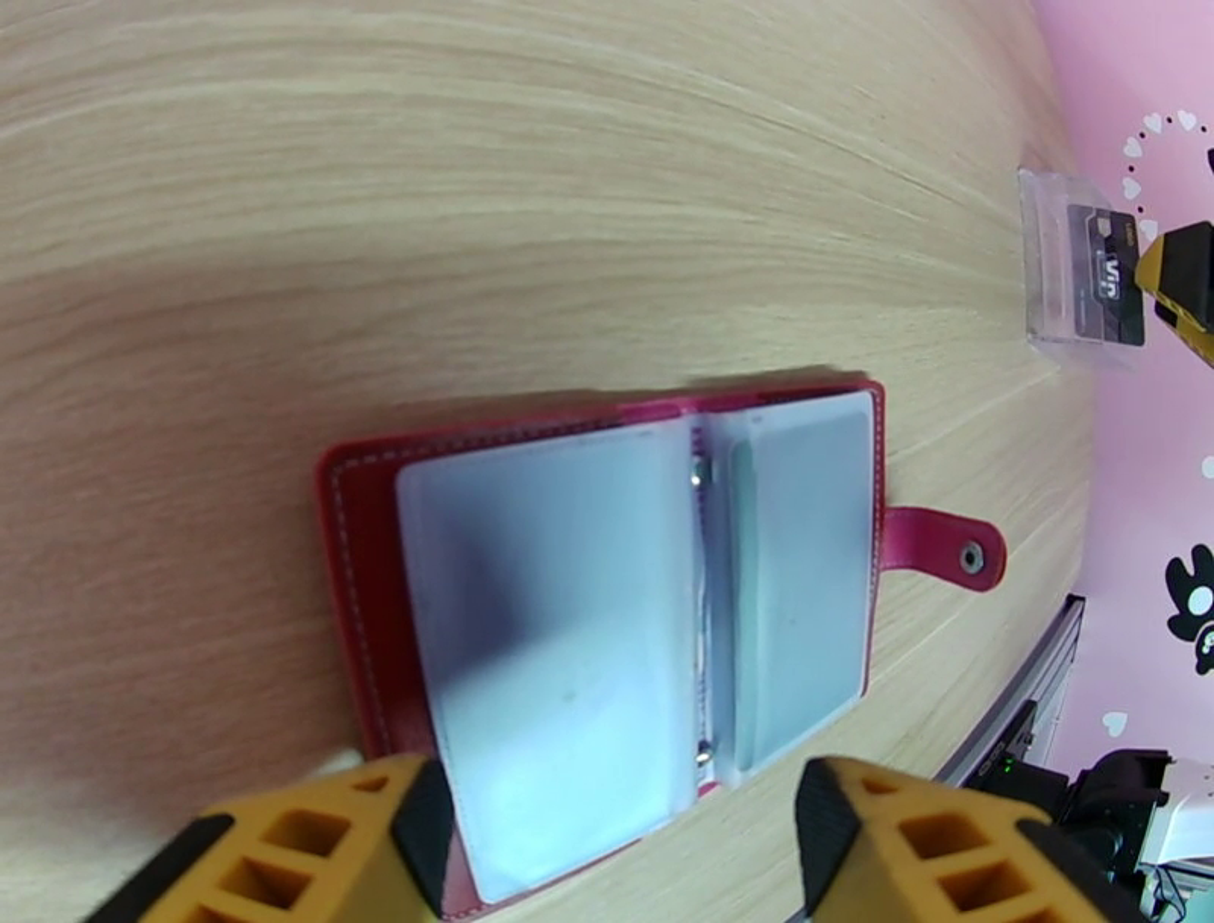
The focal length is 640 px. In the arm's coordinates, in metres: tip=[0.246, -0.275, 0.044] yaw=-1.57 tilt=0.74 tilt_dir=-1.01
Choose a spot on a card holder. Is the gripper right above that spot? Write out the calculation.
Card holder: at (607, 607)
Where the gripper would land: (537, 726)
Error right in the image ≈ 0.016 m
Error up in the image ≈ 0.021 m
Image right, in the arm's axes = (cos(yaw), sin(yaw)) = (cos(-1.57), sin(-1.57)) = (0.001, -1.000)
Image up, in the arm's axes = (-sin(yaw), cos(yaw)) = (1.000, 0.001)
Move = error right · image right + error up · image up = 0.016 · (0.001, -1.000) + 0.021 · (1.000, 0.001) = (0.021, -0.016) m
Target = tip + move = (0.246, -0.275) + (0.021, -0.016) = (0.267, -0.291) m
Distance to move = √(0.021² + (-0.016)²) = 0.026 m
Lined up (within 0.02 m)? 0.026 ≥ 0.02, so no
